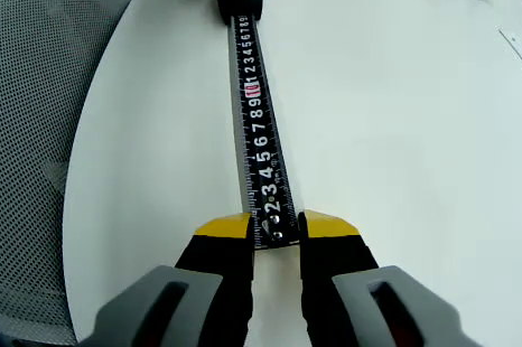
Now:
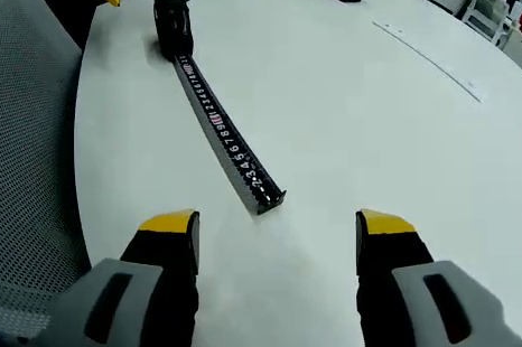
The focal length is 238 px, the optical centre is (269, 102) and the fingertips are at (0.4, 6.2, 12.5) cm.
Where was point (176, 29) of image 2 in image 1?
out of view
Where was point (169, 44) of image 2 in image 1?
[228, 0]
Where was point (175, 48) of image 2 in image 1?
[235, 7]
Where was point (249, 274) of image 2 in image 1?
out of view
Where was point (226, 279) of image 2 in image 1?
out of view
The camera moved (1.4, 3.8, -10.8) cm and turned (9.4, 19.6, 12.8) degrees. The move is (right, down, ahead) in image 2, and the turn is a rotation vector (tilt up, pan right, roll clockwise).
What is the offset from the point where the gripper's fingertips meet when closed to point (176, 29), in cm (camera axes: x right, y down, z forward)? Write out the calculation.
Same point in image 1: out of view, so can't triangulate
Depth ≈ 28.9 cm
Right of the camera ≈ -12.4 cm
Down from the camera ≈ -9.7 cm
From the fingertips = (right, down, depth) − fingertips = (-12.4, -9.7, 28.9) − (0.4, 6.2, 12.5) = (-12.8, -15.9, 16.4) cm
Would the fingertips close on that exact spot? no
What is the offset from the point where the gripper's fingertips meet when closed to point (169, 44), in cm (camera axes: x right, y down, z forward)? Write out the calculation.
Same point in image 1: (228, 0)
Lens distortion: too large to triangulate
Depth ≈ 29.8 cm
Right of the camera ≈ -13.7 cm
Down from the camera ≈ -7.9 cm
From the fingertips = (right, down, depth) − fingertips = (-13.7, -7.9, 29.8) − (0.4, 6.2, 12.5) = (-14.1, -14.1, 17.3) cm
Would the fingertips close on that exact spot? no
